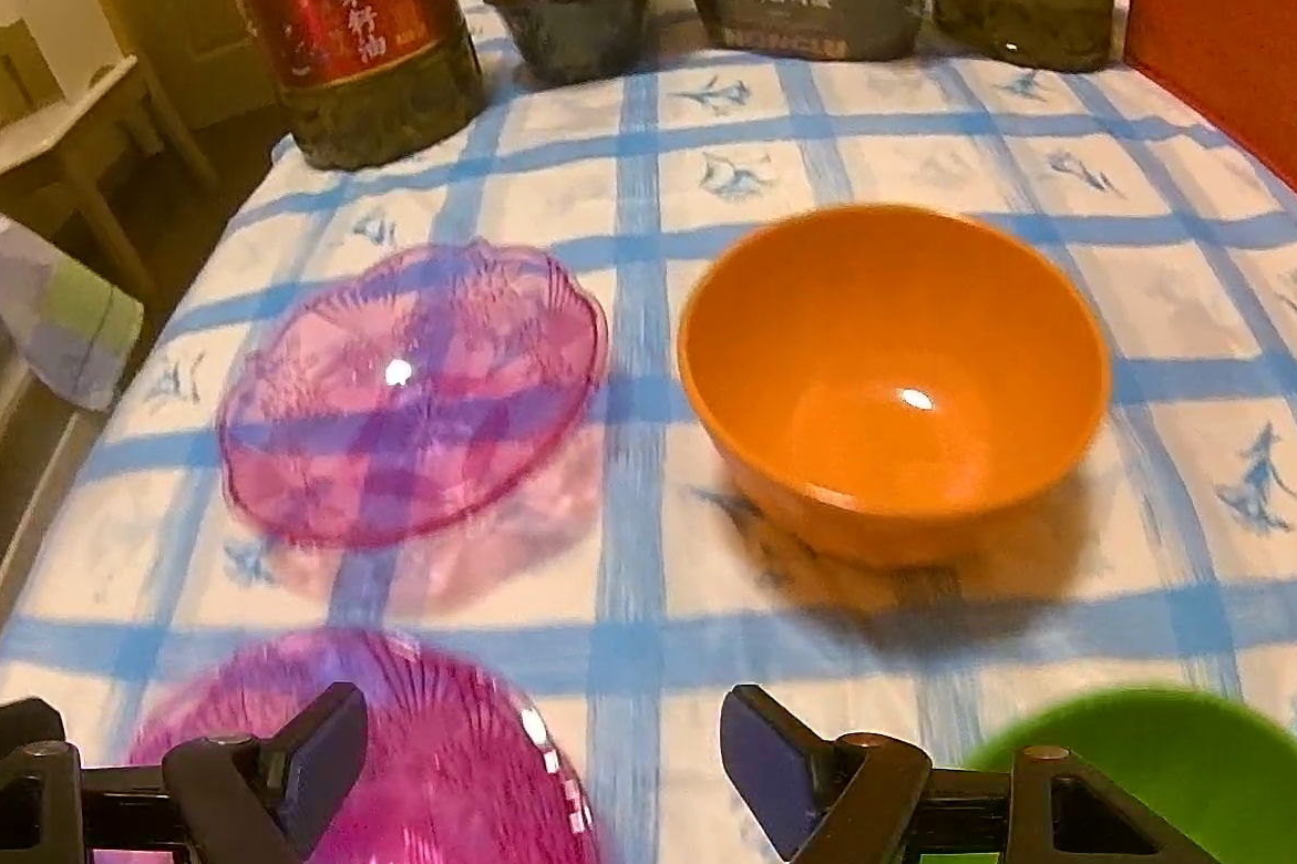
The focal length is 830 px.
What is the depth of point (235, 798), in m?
0.08
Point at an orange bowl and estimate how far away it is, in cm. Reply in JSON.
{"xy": [887, 372], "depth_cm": 32.1}
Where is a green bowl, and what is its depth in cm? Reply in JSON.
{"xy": [1213, 768], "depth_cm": 16.1}
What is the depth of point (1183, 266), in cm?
33.8
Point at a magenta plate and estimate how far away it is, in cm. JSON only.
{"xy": [425, 382], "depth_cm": 41.2}
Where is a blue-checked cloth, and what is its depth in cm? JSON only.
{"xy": [1238, 537], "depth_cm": 25.0}
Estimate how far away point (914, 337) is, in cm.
31.2
